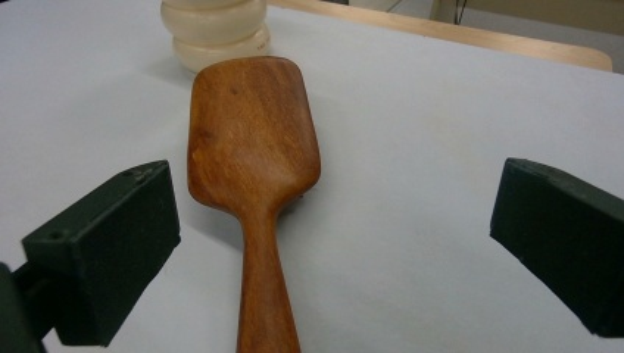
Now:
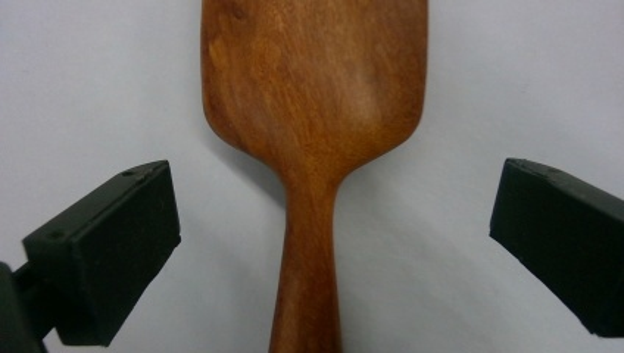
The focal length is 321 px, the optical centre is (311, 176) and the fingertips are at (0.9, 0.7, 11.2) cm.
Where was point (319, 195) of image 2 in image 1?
[263, 217]
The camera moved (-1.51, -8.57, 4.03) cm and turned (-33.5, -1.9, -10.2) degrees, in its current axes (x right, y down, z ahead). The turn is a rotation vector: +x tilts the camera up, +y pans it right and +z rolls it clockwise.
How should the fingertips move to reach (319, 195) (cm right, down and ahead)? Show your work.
Same point in image 1: (263, 217)
Lens distortion: small
With the camera's turn undone = (263, 217) rotated by (33.5, 1.9, 10.2) degrees = (280, 9)
Disparity in y = 9 - 195 = -186 px
Pixels from centre = 9 - 176 = -167 px
Depth = (focal length × move down - pixels from centre × move ahead) / disparity = (321 × (-8.57) - (-167) × 4.03) / (-186) = (-2750.97 - (-673.01)) / (-186) = -2077.96 / (-186) = 11.2 cm
Right of the camera = (x - centre x) × depth / focal length = (319 - 311) × 11.2 / 321 = 0.3 cm
Down from the camera = (y - centre y) × depth / focal length = (195 - 176) × 11.2 / 321 = 0.7 cm
Offset = (right, down, depth) - fingertips = (0.3, 0.7, 11.2) - (0.9, 0.7, 11.2) = (-0.6, 0.0, 0.0) cm
Would the fingertips close on that exact spot? yes
